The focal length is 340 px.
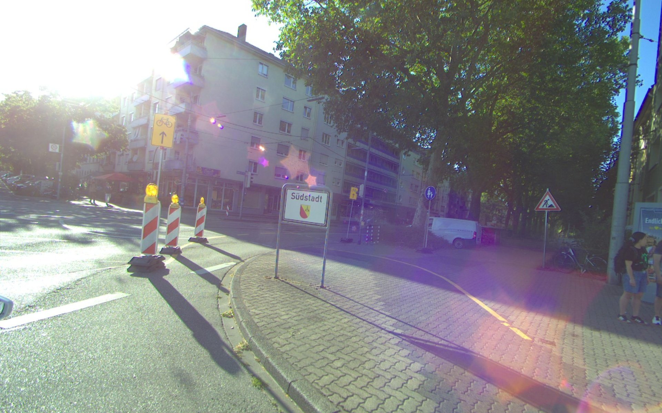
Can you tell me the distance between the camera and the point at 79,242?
8763 mm

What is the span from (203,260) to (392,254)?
8088mm

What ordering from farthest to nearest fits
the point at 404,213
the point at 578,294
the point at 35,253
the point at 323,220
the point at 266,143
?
the point at 404,213 > the point at 266,143 > the point at 578,294 > the point at 35,253 > the point at 323,220

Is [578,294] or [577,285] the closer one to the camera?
[578,294]

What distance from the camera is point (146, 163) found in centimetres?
4019

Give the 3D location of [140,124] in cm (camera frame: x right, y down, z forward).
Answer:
(-2391, -1097, 4227)

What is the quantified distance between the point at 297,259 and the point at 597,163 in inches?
800

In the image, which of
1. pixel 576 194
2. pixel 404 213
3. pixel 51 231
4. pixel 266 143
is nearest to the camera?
pixel 51 231

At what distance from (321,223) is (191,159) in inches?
1106

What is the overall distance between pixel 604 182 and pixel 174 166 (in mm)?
33504

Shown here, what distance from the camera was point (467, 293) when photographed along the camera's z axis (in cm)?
731

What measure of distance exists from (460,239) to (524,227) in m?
45.0

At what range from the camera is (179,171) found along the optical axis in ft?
109

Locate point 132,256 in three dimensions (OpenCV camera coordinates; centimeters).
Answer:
(-459, 91, 780)

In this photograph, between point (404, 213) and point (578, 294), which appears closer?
point (578, 294)

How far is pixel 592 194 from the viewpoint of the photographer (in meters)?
18.6

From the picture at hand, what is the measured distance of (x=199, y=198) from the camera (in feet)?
132

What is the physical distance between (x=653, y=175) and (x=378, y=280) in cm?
1844

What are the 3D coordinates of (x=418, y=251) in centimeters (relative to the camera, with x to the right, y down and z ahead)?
(434, 173, 1718)

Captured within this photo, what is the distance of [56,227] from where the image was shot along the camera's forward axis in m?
10.9

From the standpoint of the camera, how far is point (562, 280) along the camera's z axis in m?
10.7

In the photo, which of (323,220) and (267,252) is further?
(267,252)

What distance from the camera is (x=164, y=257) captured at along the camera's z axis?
320 inches
